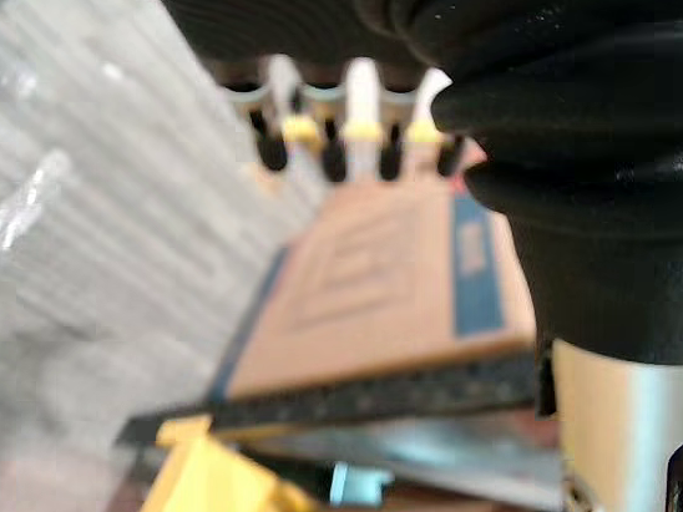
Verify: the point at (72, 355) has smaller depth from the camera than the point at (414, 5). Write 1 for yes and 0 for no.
0
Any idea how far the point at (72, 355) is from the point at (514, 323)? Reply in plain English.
approx 61.4 centimeters
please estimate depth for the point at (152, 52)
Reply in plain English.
Approximately 84.3 centimeters.
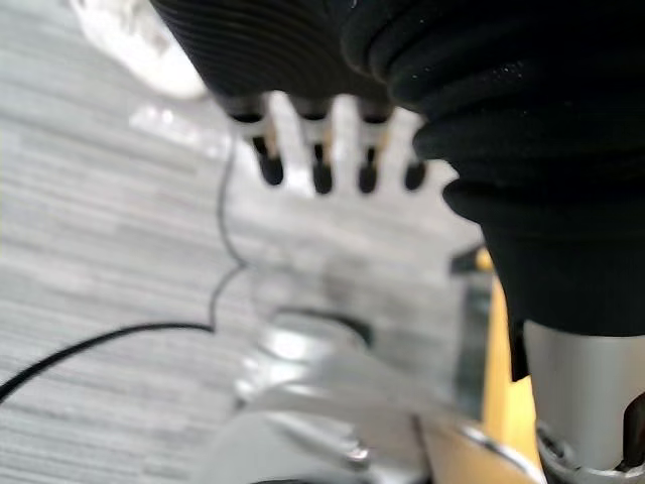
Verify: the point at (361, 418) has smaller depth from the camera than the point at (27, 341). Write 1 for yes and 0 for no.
1
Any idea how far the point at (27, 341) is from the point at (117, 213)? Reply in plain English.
approx 22.5 centimeters
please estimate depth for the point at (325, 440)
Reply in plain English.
Approximately 11.3 centimeters.
